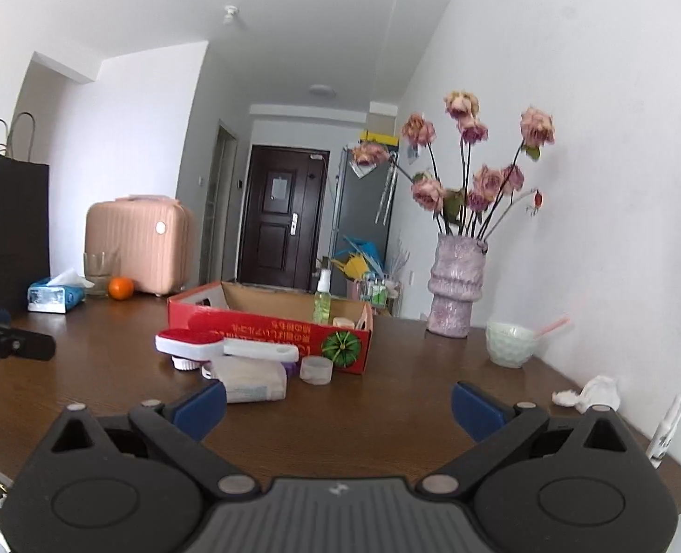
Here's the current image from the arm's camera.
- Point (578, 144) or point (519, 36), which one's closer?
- point (578, 144)
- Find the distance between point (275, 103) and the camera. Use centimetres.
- 447.2 centimetres
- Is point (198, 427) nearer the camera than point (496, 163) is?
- yes
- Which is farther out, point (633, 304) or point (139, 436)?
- point (633, 304)
